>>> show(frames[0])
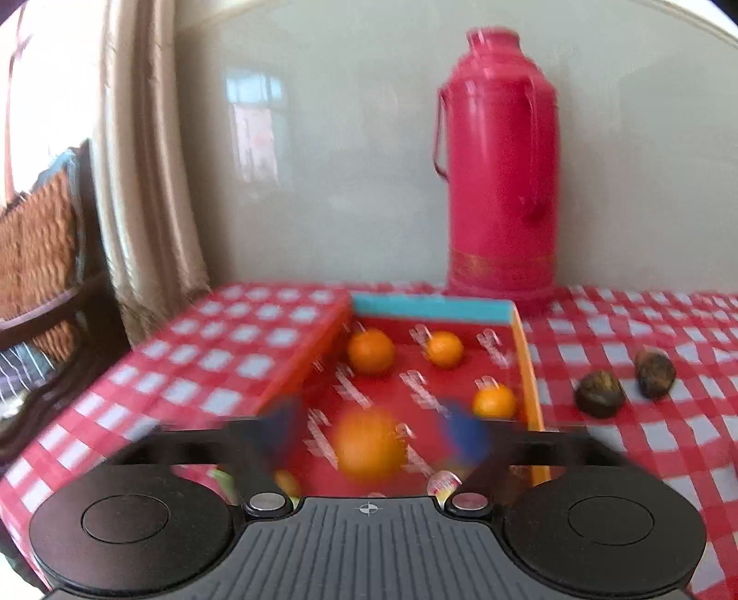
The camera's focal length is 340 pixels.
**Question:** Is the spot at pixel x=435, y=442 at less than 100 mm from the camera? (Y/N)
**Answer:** N

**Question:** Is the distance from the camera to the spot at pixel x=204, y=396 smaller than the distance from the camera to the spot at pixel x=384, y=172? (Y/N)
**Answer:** Y

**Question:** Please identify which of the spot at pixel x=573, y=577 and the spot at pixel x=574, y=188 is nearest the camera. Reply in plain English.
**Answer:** Checking the spot at pixel x=573, y=577 against the spot at pixel x=574, y=188, the one with less depth is the spot at pixel x=573, y=577.

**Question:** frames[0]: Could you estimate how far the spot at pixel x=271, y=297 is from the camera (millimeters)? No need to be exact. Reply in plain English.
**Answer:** The spot at pixel x=271, y=297 is at a depth of 513 mm.

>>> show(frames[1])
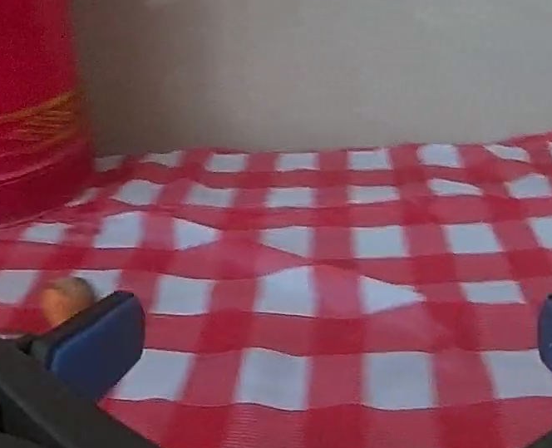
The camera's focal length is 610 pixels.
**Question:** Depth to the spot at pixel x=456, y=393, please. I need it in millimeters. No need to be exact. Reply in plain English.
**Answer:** The depth at the spot at pixel x=456, y=393 is 236 mm.

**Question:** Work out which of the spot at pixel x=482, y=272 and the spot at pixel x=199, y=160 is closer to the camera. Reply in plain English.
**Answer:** In the depth comparison of the spot at pixel x=482, y=272 and the spot at pixel x=199, y=160, the closer one is the spot at pixel x=482, y=272.

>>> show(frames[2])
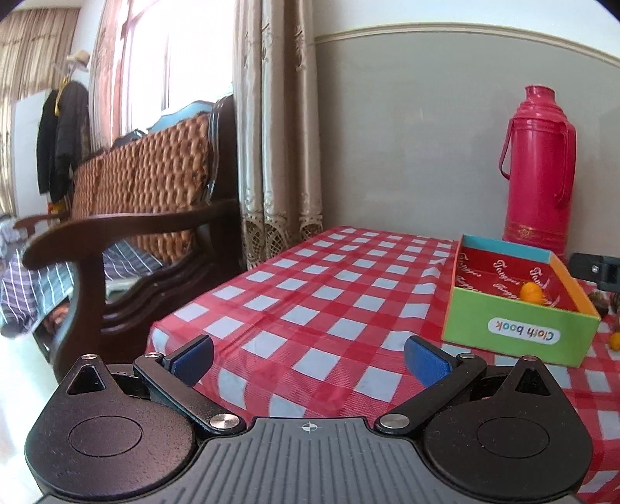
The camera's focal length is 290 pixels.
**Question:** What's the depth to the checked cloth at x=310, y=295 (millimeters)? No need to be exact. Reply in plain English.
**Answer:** Looking through the camera, the checked cloth at x=310, y=295 is about 357 mm away.

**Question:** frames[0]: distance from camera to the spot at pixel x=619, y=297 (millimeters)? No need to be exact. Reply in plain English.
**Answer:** The depth at the spot at pixel x=619, y=297 is 420 mm.

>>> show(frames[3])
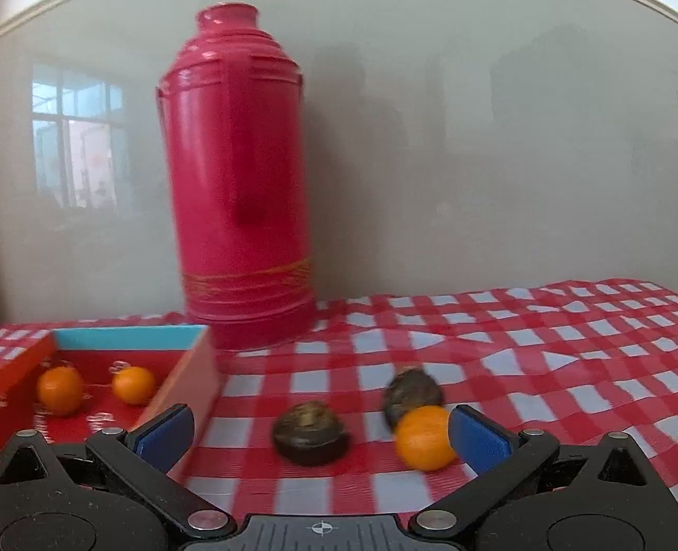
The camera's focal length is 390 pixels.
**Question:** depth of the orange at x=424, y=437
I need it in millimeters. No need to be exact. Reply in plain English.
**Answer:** Relative to the camera, the orange at x=424, y=437 sits at a depth of 193 mm.

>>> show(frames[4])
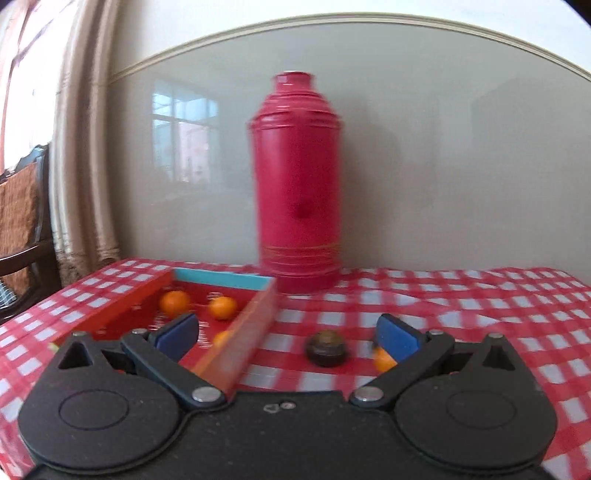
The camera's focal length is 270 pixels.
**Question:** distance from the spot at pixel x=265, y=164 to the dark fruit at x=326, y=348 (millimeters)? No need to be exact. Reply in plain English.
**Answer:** The direct distance between the spot at pixel x=265, y=164 and the dark fruit at x=326, y=348 works out to 277 mm.

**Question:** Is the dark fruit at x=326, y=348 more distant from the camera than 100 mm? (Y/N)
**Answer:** Y

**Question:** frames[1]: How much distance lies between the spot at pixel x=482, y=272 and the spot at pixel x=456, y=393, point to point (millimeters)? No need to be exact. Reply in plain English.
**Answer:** The distance of the spot at pixel x=482, y=272 from the spot at pixel x=456, y=393 is about 93 mm.

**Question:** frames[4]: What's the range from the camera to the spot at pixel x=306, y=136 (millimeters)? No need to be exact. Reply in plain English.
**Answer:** The spot at pixel x=306, y=136 lies at roughly 356 mm from the camera.

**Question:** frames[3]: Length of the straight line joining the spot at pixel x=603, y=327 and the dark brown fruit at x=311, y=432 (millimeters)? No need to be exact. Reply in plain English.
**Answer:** The spot at pixel x=603, y=327 and the dark brown fruit at x=311, y=432 sit about 351 mm from each other.

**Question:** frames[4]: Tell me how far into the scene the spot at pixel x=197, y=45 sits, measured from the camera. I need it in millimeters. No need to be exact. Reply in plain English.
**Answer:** The range from the camera to the spot at pixel x=197, y=45 is 499 mm.

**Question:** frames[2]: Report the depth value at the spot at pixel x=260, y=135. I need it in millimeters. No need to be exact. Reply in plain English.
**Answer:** The camera sees the spot at pixel x=260, y=135 at a depth of 634 mm.

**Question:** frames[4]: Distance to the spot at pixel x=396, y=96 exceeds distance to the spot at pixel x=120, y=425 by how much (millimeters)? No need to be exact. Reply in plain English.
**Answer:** The range offset of the spot at pixel x=396, y=96 beyond the spot at pixel x=120, y=425 is 404 mm.

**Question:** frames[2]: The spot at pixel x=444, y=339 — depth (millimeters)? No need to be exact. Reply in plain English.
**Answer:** The spot at pixel x=444, y=339 lies at roughly 252 mm from the camera.

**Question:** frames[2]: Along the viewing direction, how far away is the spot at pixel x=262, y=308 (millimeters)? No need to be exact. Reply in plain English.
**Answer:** Measured from the camera, the spot at pixel x=262, y=308 is 324 mm away.

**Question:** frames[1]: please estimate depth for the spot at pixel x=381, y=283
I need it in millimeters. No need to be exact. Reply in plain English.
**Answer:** Along the camera's viewing axis, the spot at pixel x=381, y=283 is 307 mm out.

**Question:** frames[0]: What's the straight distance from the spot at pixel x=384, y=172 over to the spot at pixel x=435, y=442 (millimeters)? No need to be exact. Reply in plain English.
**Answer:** In the real scene, the spot at pixel x=384, y=172 and the spot at pixel x=435, y=442 are separated by 406 mm, point to point.

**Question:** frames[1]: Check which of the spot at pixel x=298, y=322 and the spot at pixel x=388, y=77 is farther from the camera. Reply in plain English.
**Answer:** From the camera's viewpoint, the farther of the spot at pixel x=298, y=322 and the spot at pixel x=388, y=77 is the spot at pixel x=388, y=77.

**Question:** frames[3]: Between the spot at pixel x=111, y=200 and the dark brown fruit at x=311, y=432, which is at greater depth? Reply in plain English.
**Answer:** Given the spot at pixel x=111, y=200 and the dark brown fruit at x=311, y=432, the farther one from the lens is the spot at pixel x=111, y=200.

